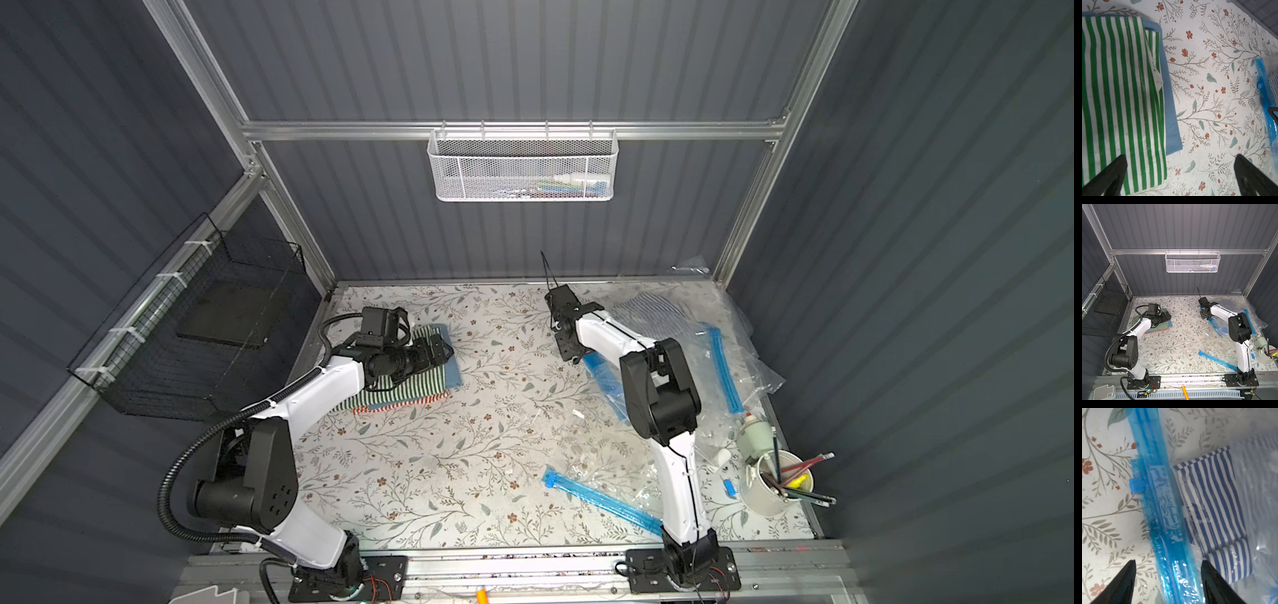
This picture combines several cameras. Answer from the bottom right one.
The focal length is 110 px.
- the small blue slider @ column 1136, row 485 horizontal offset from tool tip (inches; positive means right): -1.4
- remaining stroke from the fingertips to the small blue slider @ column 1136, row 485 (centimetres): 4.5
